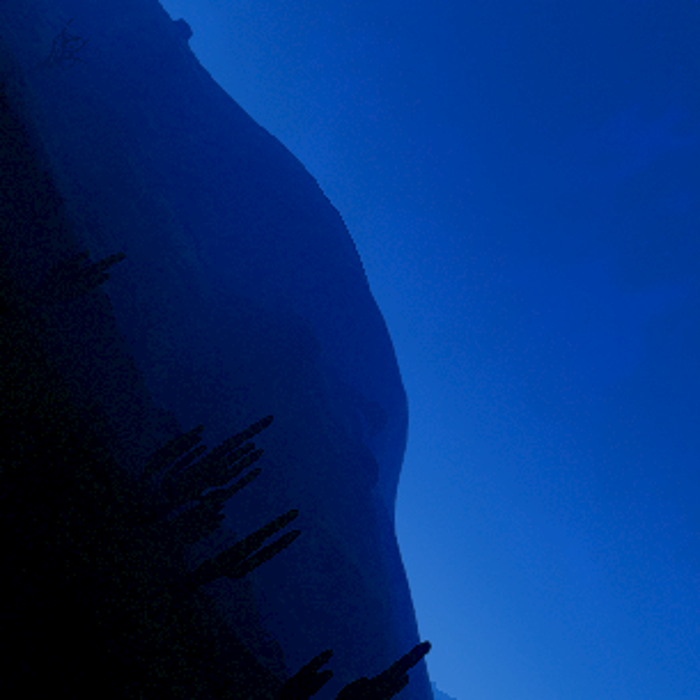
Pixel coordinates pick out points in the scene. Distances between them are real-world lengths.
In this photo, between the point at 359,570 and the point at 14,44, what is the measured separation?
5553 cm

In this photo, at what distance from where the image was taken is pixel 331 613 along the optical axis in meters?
54.7

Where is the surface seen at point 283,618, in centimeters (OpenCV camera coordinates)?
(-453, 1802, 4933)

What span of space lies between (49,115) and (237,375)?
28.9 metres

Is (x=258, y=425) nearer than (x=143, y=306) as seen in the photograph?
Yes

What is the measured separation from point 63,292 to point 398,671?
20.2m

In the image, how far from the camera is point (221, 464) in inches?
1035

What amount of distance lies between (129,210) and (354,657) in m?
41.7

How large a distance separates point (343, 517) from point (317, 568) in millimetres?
10985

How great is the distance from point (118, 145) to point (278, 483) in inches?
1405

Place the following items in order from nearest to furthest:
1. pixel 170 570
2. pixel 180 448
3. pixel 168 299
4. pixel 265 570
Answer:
pixel 170 570
pixel 180 448
pixel 265 570
pixel 168 299

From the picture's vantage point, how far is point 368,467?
3017 inches

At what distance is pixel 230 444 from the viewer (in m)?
27.4

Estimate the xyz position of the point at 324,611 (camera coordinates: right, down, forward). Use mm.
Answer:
(-1936, 19250, 54371)

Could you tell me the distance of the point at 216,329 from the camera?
67410 mm

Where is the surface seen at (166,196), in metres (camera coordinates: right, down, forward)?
(-19.38, -16.21, 75.77)

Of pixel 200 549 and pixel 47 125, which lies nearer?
pixel 200 549

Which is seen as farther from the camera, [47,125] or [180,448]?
[47,125]

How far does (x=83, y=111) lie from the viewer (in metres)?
67.4

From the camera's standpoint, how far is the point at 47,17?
7471 cm

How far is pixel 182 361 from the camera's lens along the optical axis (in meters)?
59.9

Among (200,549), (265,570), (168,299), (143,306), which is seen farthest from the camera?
(168,299)

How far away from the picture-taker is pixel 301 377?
72.7 m
